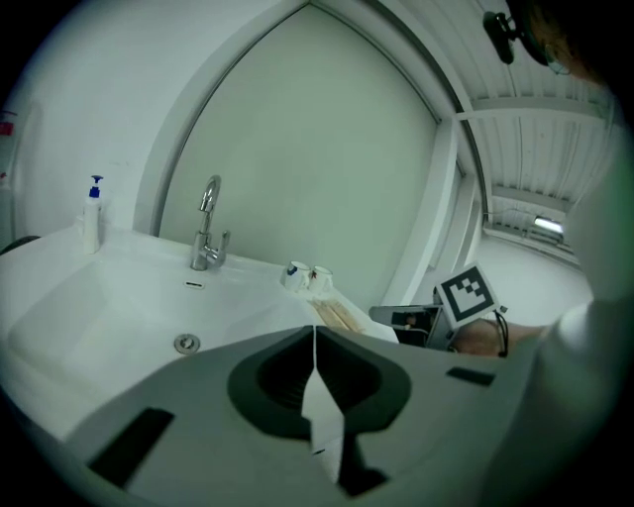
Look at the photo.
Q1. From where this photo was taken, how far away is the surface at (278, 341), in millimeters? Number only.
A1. 80

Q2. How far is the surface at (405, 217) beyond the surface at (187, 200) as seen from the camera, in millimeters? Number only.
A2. 614

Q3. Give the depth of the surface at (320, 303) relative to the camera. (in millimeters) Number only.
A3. 476

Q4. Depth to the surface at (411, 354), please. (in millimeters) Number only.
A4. 61

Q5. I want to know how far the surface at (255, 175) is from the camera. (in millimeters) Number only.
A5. 534

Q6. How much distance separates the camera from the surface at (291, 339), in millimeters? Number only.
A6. 84

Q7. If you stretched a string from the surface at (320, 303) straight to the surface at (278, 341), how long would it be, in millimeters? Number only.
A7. 413

